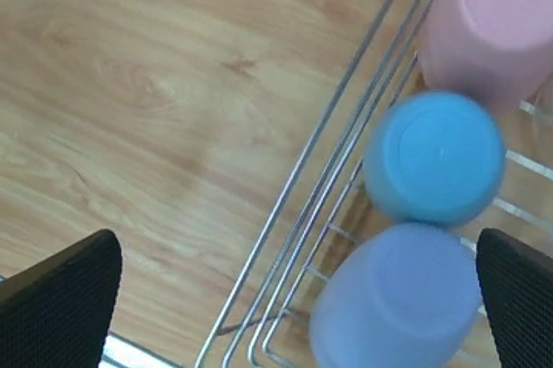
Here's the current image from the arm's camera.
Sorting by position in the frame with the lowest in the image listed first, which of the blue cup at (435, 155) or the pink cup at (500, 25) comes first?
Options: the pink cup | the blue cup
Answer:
the blue cup
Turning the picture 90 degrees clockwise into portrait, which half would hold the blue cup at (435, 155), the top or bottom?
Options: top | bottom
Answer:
bottom
